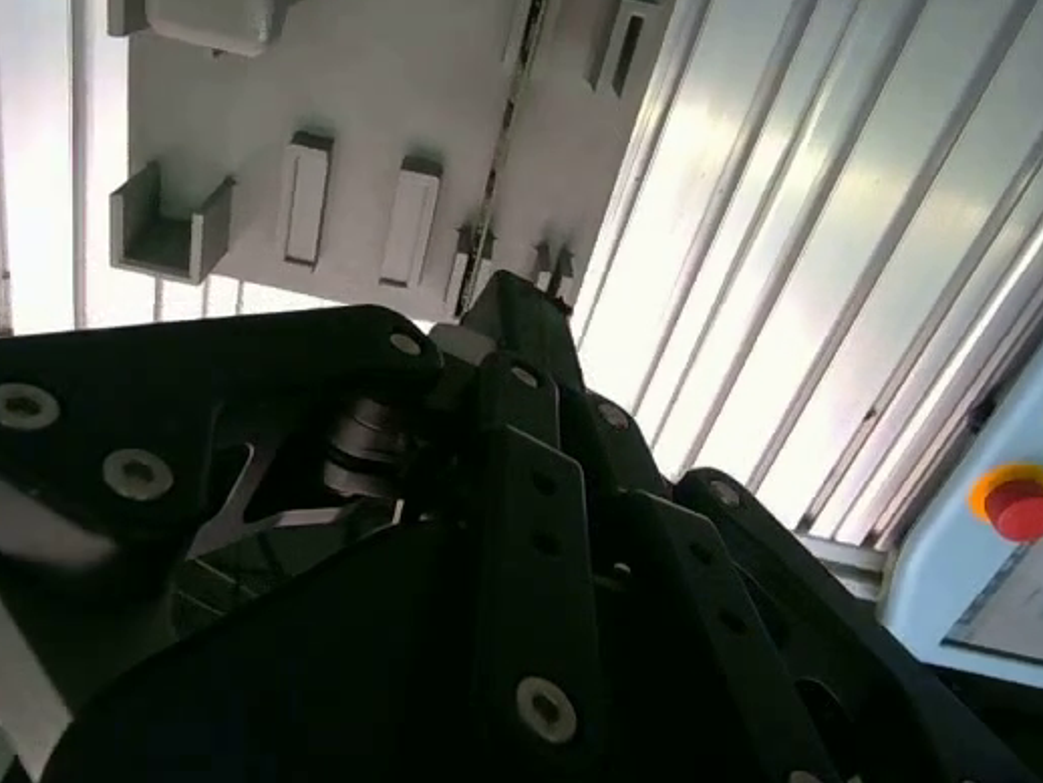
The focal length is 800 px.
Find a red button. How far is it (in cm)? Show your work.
Position in the image: (1021, 508)
Opposite edges: (1009, 481), (1038, 538)
Apparent span = sqrt((1038 - 1009)^2 + (538 - 481)^2) = 64 px
Actual span ≈ 2.9 cm
Depth = focal length * actual span / apparent span = 800 * 2.9 / 64 = 36.2 cm
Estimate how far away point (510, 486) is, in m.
0.092
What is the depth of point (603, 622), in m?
0.091
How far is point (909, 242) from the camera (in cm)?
35.3
